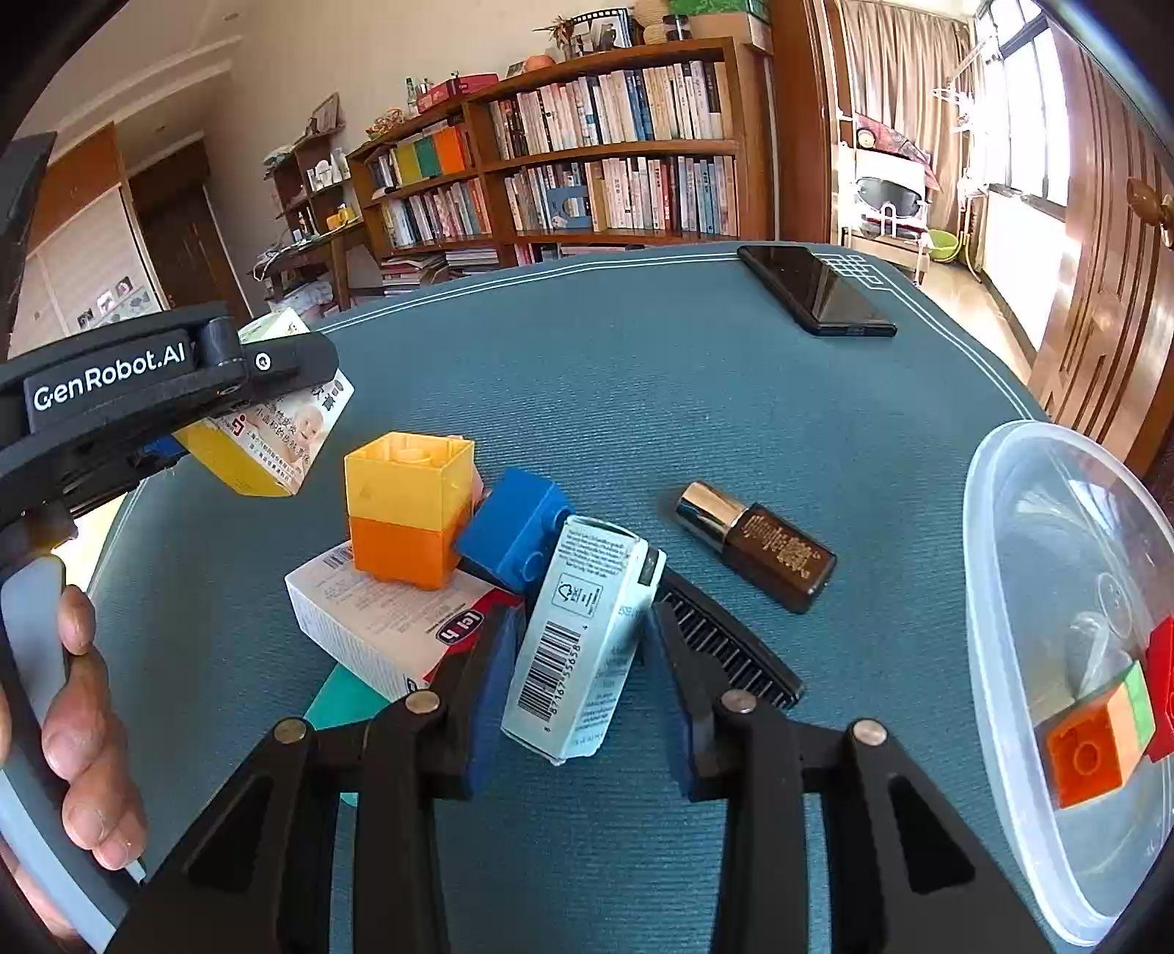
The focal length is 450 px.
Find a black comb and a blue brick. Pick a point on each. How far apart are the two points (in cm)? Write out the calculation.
Black comb: at (706, 624), depth ≈ 13.0 cm
Blue brick: at (511, 538), depth ≈ 12.3 cm
Offset across the image ≈ 6.4 cm
Depth offset = 13.0 − 12.3 = 0.7 cm
Distance = √(offset across the image² + depth offset²) = √(6.4² + 0.7²) = 6.4 cm
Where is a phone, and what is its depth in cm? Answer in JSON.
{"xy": [821, 299], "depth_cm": 27.1}
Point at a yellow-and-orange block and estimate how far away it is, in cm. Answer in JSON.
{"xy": [409, 485], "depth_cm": 11.9}
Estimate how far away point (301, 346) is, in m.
0.12
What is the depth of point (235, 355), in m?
0.07
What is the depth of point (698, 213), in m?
0.92
